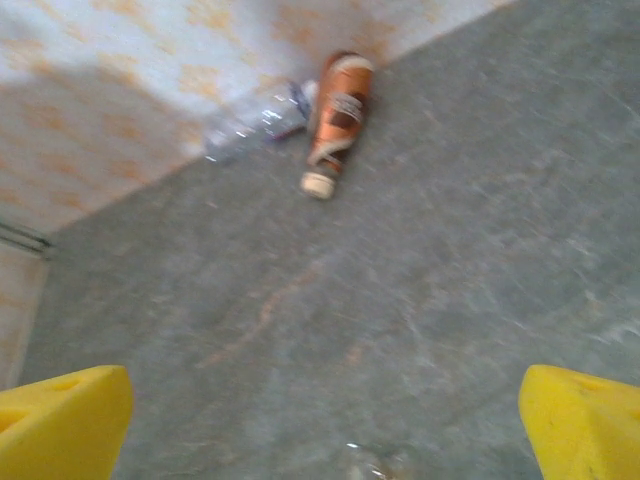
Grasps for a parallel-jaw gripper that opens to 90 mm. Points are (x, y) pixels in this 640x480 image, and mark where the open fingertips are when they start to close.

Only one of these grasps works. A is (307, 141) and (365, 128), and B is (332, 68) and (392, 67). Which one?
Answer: A

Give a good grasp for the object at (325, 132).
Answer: [[307, 120], [363, 133]]

